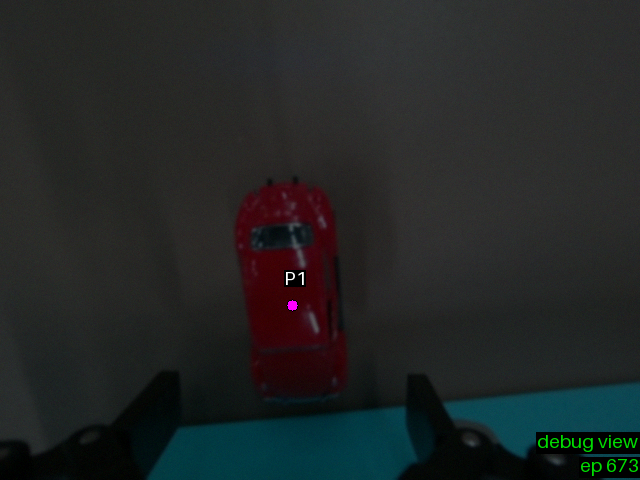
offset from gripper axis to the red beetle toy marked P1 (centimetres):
0.0 left and 3.9 up
